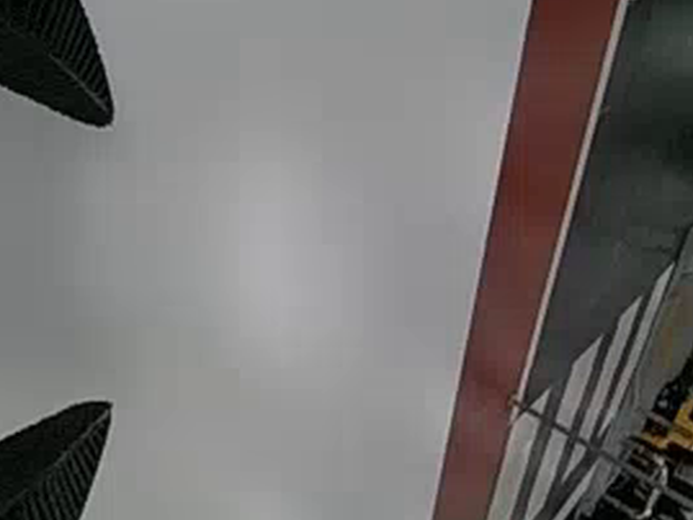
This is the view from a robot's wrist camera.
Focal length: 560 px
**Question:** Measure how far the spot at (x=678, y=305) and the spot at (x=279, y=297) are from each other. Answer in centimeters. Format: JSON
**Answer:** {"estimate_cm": 748.6}

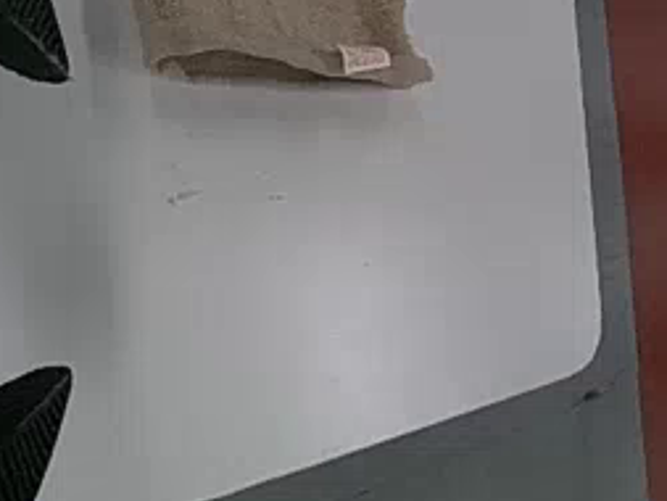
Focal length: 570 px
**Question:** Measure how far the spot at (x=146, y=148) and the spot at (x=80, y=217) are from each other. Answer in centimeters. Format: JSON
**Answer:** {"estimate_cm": 4.2}

